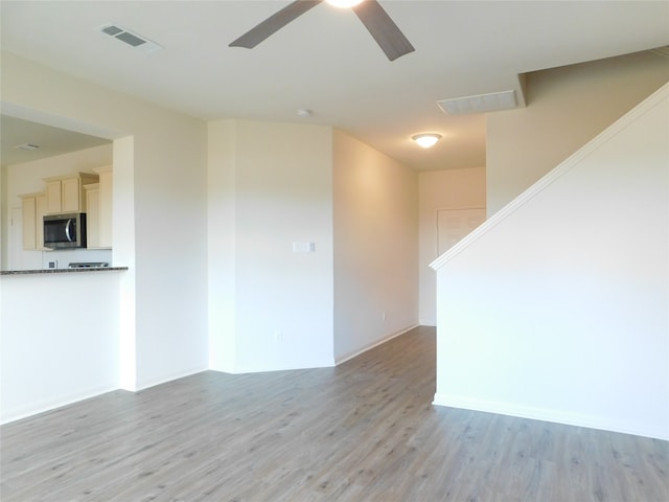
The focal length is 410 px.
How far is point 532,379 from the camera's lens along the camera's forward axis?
3.18 m

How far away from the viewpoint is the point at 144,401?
11.7 ft

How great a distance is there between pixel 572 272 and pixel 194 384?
346 cm

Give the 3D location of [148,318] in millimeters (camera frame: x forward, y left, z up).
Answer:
(3982, 1783, -648)

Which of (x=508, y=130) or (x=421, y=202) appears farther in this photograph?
(x=421, y=202)

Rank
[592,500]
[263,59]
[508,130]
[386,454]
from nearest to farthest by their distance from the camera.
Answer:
[592,500] → [386,454] → [263,59] → [508,130]

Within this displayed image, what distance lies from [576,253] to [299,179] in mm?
2807

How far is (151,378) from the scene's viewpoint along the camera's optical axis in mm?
3984

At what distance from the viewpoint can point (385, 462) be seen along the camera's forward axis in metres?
2.51

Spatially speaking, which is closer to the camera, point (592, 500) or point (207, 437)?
point (592, 500)

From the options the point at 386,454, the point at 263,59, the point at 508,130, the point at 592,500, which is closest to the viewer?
the point at 592,500

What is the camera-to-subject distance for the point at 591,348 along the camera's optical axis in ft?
9.85

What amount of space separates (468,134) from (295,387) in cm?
359

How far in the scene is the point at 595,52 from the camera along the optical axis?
3.09 metres

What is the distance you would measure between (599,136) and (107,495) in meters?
3.81

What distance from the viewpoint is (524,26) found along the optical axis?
2.68 meters

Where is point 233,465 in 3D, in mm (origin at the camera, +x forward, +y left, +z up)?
(2482, 604, -1287)

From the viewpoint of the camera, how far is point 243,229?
4.46 metres

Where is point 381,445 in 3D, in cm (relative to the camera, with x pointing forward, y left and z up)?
(275, -31, -129)

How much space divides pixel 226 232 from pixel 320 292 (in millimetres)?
1226

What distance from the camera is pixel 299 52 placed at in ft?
9.83

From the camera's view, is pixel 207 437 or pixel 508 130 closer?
pixel 207 437

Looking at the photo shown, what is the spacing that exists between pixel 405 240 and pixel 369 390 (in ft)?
11.5
